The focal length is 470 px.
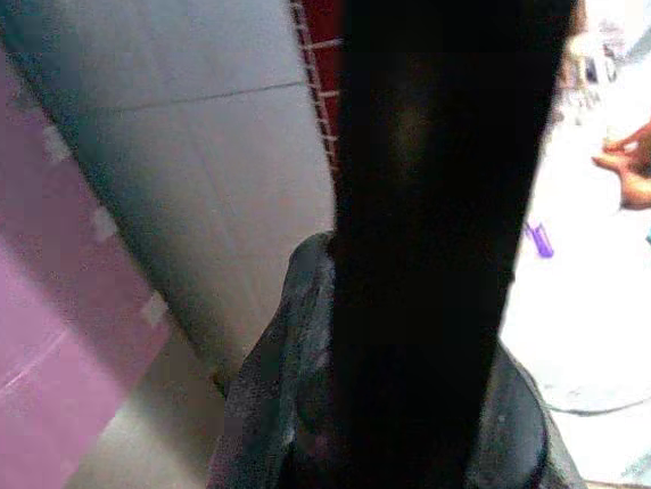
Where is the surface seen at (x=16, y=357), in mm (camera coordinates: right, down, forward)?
(-289, 106, 440)

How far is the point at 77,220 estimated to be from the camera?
0.516 m

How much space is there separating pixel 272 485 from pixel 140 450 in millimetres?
623

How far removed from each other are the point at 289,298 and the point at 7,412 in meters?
0.475

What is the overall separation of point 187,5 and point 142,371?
0.430 m

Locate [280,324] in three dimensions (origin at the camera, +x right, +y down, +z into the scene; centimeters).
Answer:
(-0.7, 1.2, 7.2)

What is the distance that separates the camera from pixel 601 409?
2.841ft

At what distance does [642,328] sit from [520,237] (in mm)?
1162

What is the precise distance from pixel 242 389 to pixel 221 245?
65.4 centimetres

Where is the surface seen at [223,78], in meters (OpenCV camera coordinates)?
(-0.114, -0.186, 0.527)

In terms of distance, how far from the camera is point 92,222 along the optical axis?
53.5 cm

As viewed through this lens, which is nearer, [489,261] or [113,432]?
[489,261]

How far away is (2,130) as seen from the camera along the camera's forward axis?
0.448 metres

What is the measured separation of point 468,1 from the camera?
0.126 feet

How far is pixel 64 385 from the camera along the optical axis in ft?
1.589

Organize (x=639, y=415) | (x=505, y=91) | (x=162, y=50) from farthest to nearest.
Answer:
(x=639, y=415)
(x=162, y=50)
(x=505, y=91)

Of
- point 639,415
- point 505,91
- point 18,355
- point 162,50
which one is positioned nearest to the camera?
point 505,91

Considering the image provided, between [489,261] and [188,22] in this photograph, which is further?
[188,22]

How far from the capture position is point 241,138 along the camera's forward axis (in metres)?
0.568

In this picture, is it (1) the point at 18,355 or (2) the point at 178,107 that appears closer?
(1) the point at 18,355

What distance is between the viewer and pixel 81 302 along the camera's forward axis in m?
0.512

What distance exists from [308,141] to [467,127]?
1.671ft

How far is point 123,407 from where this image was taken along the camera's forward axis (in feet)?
1.839
